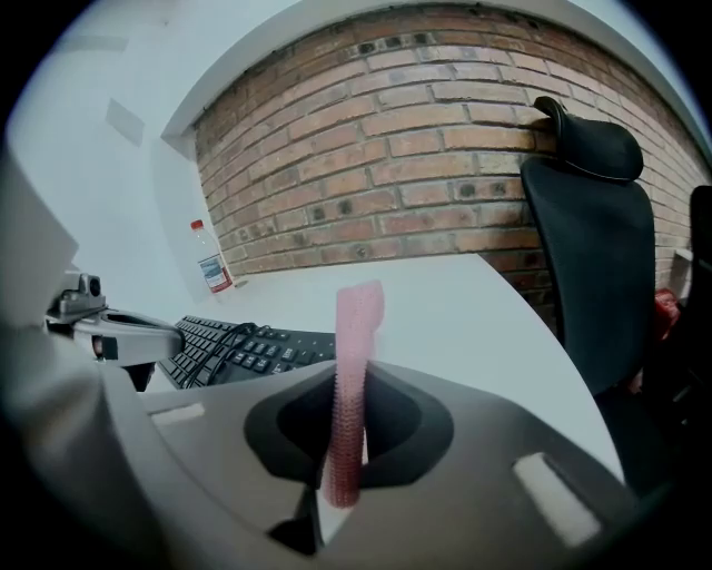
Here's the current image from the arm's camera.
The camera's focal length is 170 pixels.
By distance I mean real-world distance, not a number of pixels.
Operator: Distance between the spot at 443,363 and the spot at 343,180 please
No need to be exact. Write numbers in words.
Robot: forty-one centimetres
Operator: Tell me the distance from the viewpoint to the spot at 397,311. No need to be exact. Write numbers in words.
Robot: twenty-three centimetres
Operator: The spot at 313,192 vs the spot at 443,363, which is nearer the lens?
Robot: the spot at 443,363
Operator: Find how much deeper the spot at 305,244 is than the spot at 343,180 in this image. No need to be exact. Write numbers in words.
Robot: ten centimetres
